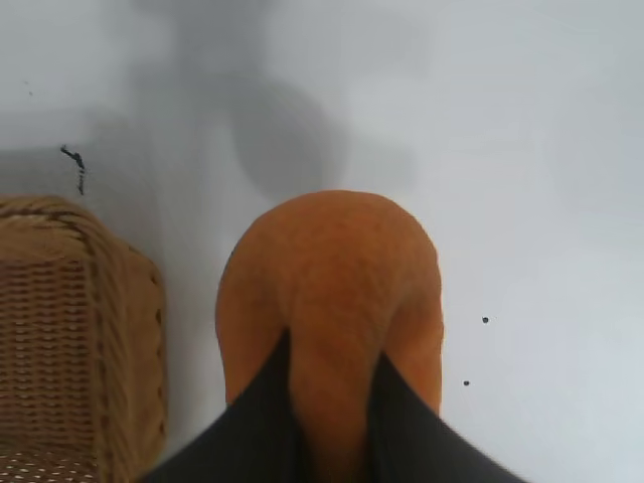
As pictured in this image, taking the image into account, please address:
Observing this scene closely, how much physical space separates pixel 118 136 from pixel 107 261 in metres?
0.119

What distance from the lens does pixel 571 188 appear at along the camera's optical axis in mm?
253

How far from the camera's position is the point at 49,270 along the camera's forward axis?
1.081 ft

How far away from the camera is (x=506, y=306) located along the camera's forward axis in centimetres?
26.4

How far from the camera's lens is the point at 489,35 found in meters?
0.258

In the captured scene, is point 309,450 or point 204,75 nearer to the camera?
point 309,450

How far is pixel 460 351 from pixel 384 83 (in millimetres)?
150

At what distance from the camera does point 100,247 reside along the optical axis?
0.739ft

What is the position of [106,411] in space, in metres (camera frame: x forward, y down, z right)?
(0.228, 0.080, -0.095)

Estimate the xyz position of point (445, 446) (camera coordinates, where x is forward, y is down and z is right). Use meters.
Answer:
(0.071, 0.030, 0.017)

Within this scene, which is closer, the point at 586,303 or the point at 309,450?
the point at 309,450

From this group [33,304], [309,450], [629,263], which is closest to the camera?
[309,450]

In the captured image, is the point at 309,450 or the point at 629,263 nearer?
the point at 309,450

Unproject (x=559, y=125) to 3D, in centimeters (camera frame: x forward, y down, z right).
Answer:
(25.3, -5.3, 11.9)

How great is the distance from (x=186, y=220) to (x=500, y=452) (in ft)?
0.718

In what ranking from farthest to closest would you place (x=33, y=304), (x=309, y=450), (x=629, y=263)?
(x=33, y=304)
(x=629, y=263)
(x=309, y=450)

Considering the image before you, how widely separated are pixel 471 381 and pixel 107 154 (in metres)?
0.253

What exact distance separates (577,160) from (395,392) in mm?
210

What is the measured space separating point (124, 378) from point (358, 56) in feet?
0.654

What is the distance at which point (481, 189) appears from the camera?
0.264 meters

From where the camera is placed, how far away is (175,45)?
30.3 cm

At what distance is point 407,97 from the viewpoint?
0.271 m

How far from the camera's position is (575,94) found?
250mm
